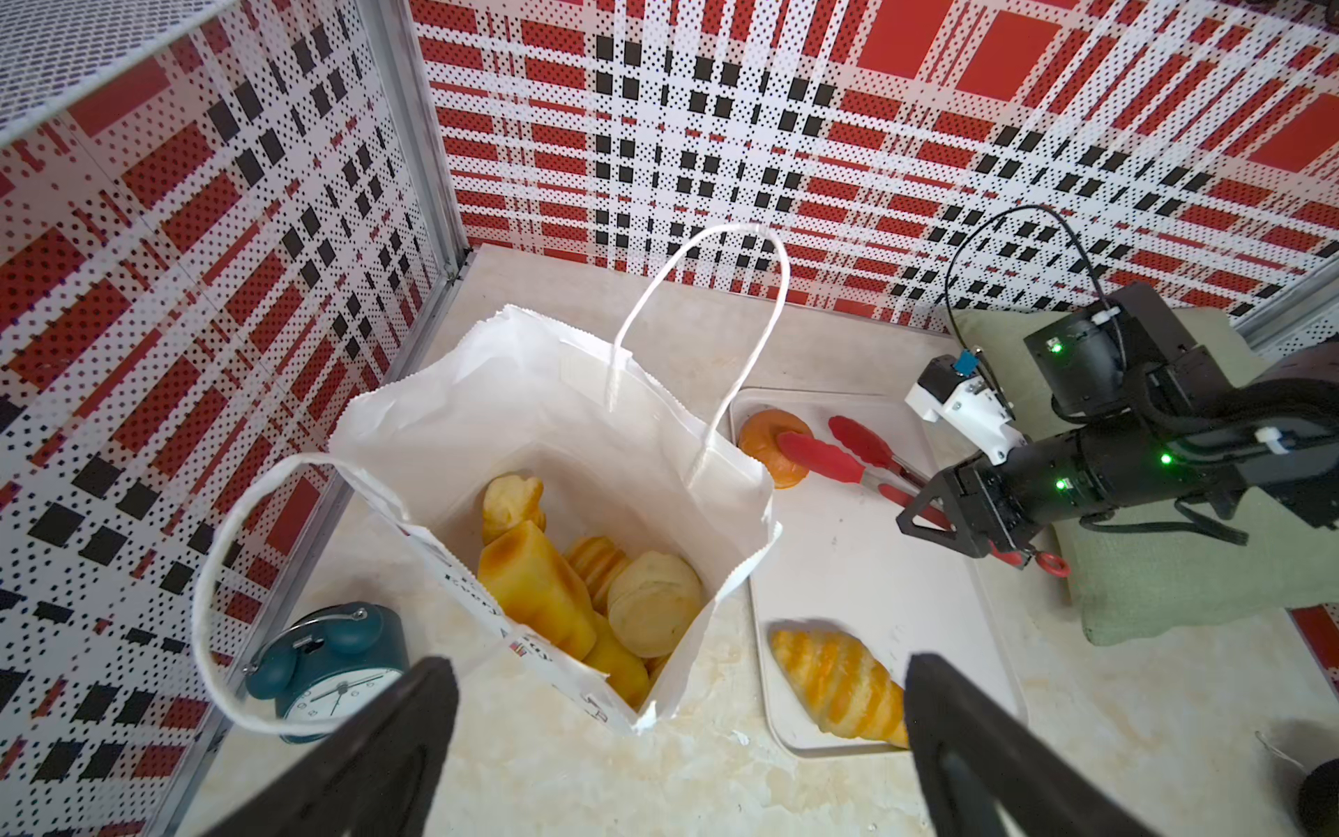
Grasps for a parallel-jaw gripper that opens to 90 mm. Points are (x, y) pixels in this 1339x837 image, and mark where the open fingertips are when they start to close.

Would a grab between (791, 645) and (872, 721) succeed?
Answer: No

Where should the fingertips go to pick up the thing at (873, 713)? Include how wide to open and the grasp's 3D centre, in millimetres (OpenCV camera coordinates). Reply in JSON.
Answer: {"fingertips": [[828, 628], [836, 744]], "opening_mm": 90, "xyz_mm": [145, 235, 436]}

